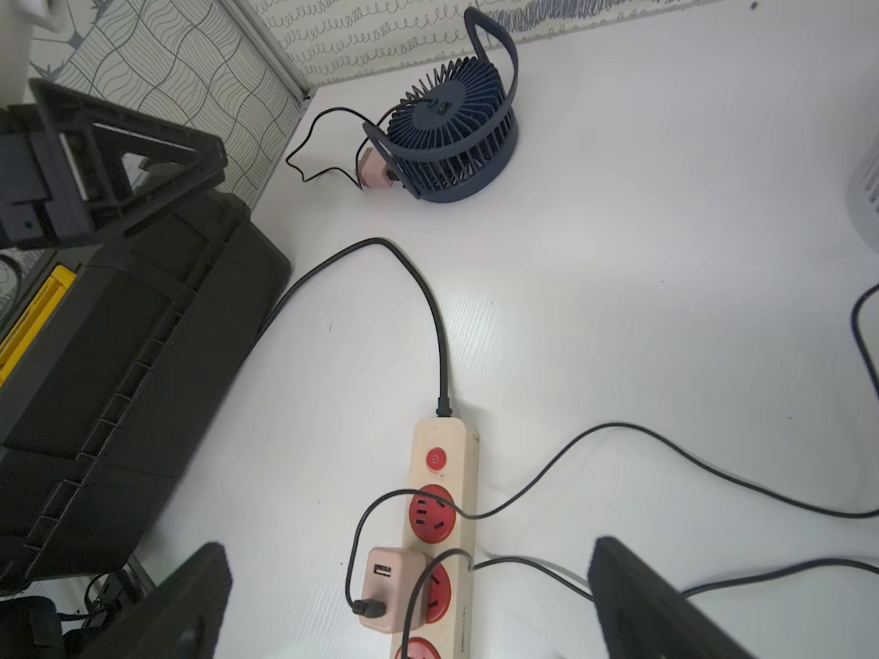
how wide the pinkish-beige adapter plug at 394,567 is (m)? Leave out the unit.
0.030

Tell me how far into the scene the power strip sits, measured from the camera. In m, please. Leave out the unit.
0.307

